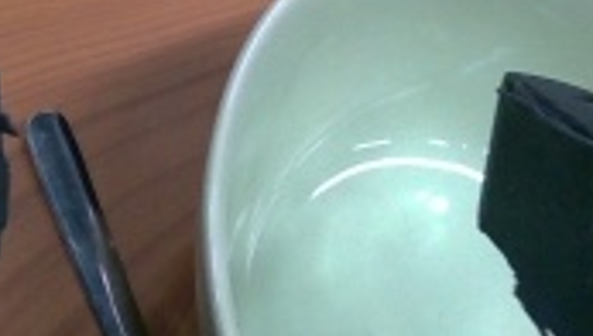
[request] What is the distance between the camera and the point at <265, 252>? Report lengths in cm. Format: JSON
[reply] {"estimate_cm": 16.5}
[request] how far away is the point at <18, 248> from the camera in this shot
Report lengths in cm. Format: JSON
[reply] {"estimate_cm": 14.8}
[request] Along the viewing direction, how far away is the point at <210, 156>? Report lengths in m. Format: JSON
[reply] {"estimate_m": 0.097}
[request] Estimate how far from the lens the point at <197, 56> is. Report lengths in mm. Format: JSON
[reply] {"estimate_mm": 179}
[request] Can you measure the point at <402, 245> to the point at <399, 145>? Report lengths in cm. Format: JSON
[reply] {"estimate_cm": 2.3}
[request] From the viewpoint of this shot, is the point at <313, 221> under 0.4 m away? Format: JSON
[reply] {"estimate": true}
